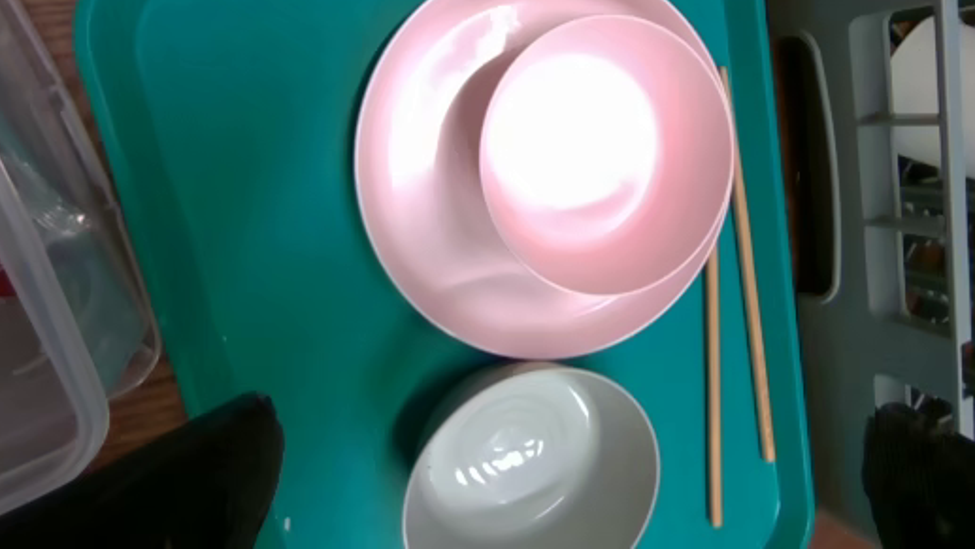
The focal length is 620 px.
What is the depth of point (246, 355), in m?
0.26
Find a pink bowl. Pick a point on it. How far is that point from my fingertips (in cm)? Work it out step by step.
Where the fingertips would meet: at (569, 427), depth ≈ 9.5 cm
Pink bowl: at (608, 121), depth ≈ 30.1 cm
Forward = object depth − fingertip depth = 30.1 − 9.5 = 20.6 cm
Right of the fingertips ≈ 1.7 cm
Down from the fingertips ≈ -7.7 cm
Distance = √(forward² + right² + down²) = √(20.6² + 1.7² + (-7.7)²) = 22.1 cm
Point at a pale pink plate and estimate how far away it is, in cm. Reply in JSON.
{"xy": [457, 274], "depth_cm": 28.1}
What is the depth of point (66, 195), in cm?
22.7
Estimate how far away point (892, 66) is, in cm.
29.7
